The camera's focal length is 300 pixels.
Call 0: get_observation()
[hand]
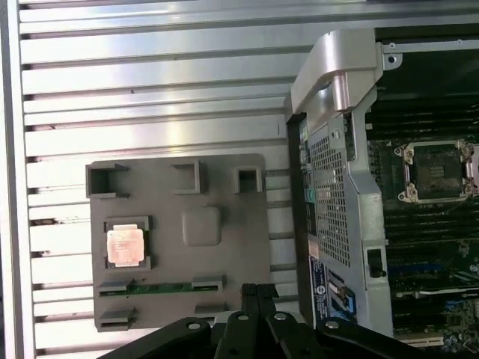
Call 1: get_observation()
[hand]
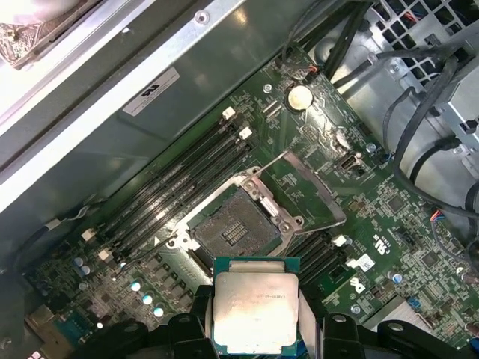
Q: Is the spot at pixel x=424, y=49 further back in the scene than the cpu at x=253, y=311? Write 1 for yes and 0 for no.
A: 1
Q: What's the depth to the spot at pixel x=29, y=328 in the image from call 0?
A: That's 36.0cm.
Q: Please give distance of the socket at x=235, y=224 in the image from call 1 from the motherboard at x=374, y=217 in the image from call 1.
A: My estimate is 12.0cm.
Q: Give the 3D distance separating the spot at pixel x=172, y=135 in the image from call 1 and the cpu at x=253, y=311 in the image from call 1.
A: That's roughly 14.5cm.
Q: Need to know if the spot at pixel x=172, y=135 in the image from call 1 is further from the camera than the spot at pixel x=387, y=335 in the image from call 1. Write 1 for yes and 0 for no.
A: 1
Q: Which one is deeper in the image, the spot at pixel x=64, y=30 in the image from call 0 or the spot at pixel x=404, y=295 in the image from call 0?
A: That's the spot at pixel x=64, y=30 in the image from call 0.
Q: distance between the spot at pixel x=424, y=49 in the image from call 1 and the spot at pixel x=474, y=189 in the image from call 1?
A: About 12.2cm.
